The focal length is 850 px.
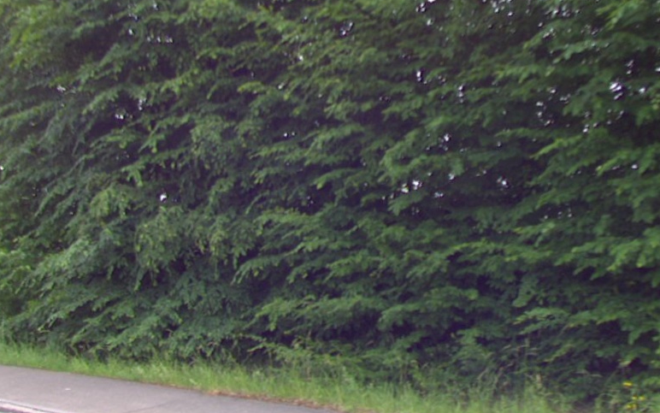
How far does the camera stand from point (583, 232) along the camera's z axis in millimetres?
9103

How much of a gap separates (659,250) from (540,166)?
105 inches

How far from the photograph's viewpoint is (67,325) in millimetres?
13587

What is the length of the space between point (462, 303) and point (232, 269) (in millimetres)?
3963

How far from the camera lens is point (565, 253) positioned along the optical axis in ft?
30.0

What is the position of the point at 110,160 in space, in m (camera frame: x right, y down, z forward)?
(-3.72, -0.76, 14.27)

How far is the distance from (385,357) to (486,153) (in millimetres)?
2496

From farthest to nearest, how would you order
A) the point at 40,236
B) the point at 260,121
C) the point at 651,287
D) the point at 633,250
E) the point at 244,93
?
the point at 40,236 > the point at 244,93 > the point at 260,121 > the point at 651,287 > the point at 633,250

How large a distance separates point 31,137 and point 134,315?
492 centimetres

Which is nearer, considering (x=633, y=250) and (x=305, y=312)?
(x=633, y=250)

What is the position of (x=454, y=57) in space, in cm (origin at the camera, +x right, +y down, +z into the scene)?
(141, -164, 991)

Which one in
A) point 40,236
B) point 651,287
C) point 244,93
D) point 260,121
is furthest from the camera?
point 40,236

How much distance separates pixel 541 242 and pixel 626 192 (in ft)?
3.84

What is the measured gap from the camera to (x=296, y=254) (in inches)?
441

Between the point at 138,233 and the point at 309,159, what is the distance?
374 cm

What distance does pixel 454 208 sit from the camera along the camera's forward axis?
1074 centimetres

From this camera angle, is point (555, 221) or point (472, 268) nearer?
point (555, 221)

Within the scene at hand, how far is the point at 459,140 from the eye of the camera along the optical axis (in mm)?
10435

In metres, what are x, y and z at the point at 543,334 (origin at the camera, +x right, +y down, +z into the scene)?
(2.48, 1.46, 10.09)

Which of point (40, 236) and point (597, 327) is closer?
point (597, 327)

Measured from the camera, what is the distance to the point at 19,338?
14.6m

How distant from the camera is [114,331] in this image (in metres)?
12.6

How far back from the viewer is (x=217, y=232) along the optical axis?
12.0 m
